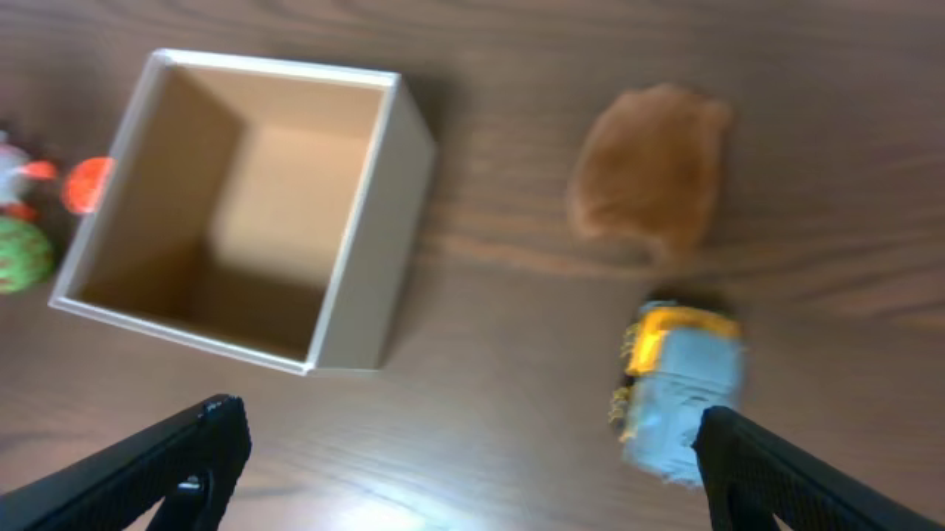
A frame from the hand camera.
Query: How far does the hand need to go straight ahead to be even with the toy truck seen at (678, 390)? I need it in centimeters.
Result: That'd be 13.5 centimeters.
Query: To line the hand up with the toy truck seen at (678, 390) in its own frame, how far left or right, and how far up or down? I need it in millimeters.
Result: Move 113 millimeters right and 98 millimeters down.
